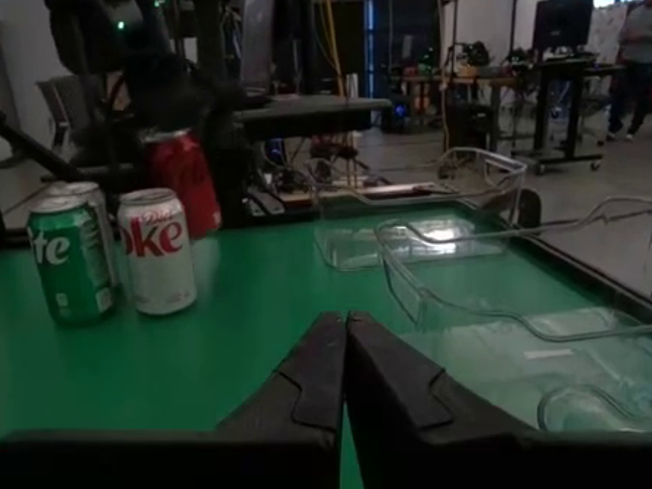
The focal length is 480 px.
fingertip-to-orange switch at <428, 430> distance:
No orange switch visible
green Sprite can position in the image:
<71, 257>
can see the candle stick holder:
No
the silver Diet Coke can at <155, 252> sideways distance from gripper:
Left by 5.6 inches
